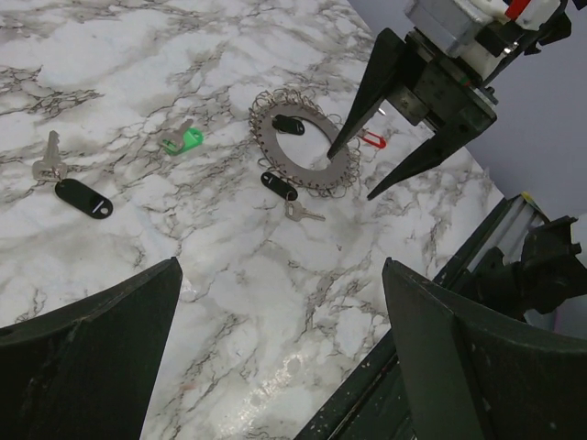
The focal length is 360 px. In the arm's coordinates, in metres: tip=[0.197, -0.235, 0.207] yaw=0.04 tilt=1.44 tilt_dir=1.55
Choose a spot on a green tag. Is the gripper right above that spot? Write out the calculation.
Green tag: at (193, 137)
Spot straight below the gripper: (180, 355)
Gap right in the image ~ -0.026 m (measured parallel to the ground, though from here the point appears right of the landing spot)
Gap up in the image ~ 0.225 m
Image right, in the arm's axes = (cos(yaw), sin(yaw)) = (cos(0.04), sin(0.04)) = (0.999, 0.040)
Image up, in the arm's axes = (-sin(yaw), cos(yaw)) = (-0.040, 0.999)
Move = gap right * image right + gap up * image up = -0.026 * (0.999, 0.040) + 0.225 * (-0.040, 0.999) = (-0.035, 0.224) m
Target = tip + move = (0.197, -0.235) + (-0.035, 0.224) = (0.162, -0.011) m
Length of the move = sqrt((-0.035)**2 + 0.224**2) = 0.227 m
Lined up (within 0.02 m)? 0.227 >= 0.02, so no
